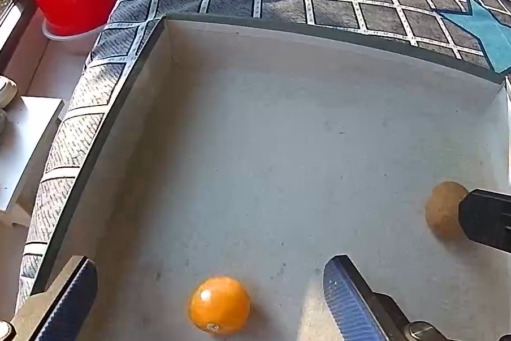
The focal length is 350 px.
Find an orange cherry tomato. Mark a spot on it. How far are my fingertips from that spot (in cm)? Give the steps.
Where the fingertips would meet: at (209, 256), depth ≈ 13.1 cm
Orange cherry tomato: at (219, 304), depth ≈ 11.3 cm
Ahead = object depth - fingertip depth = 11.3 - 13.1 = -1.8 cm
Right of the fingertips ≈ 0.4 cm
Down from the fingertips ≈ 1.3 cm
Straight-line distance = sqrt(ahead^2 + right^2 + down^2) = sqrt((-1.8)^2 + 0.4^2 + 1.3^2) = 2.3 cm
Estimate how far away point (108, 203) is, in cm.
14.6
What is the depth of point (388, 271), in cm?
13.1
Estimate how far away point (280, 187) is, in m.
0.16
